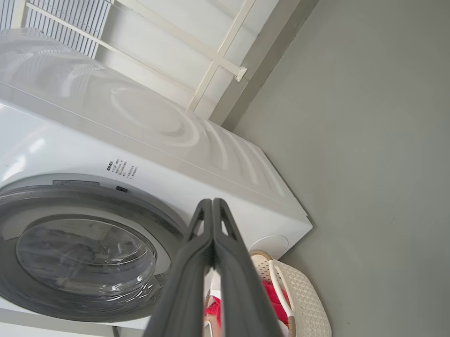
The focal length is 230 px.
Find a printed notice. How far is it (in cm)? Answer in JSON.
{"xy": [124, 170], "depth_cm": 41.8}
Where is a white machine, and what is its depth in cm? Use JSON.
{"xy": [64, 169], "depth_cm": 40.6}
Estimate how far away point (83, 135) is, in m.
0.378
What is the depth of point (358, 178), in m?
0.523
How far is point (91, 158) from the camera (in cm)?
40.0
